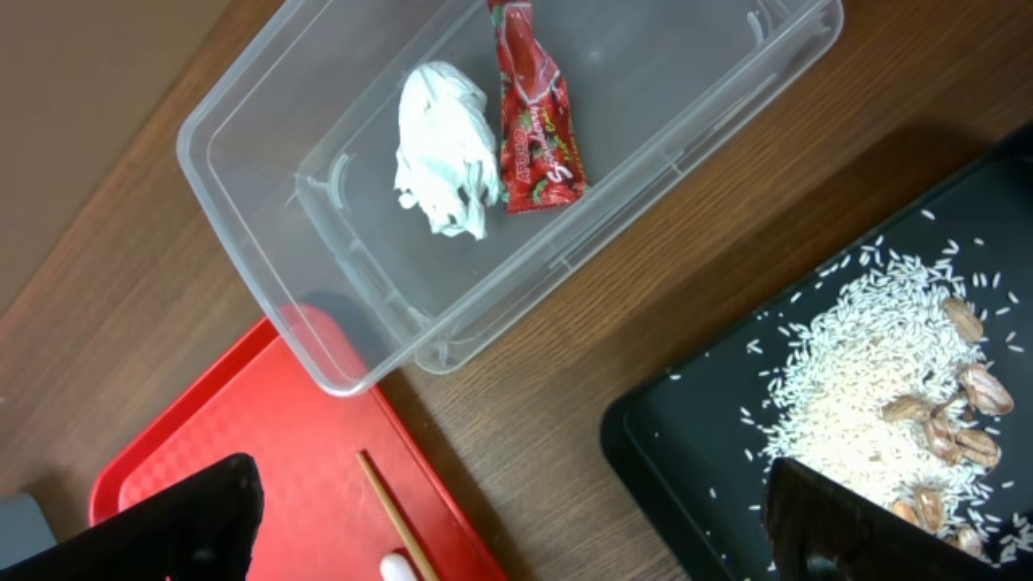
Question: If the arm reached for the image centre instead of the black tray located at 675,434, which way would it need to shift to reach the black tray located at 675,434, right or left?
a. right b. left
Answer: a.

Question: After a pan to centre the black tray located at 675,434 that stops halfway, on which side of centre does the black tray located at 675,434 remain, left or right?
a. right b. left
Answer: a.

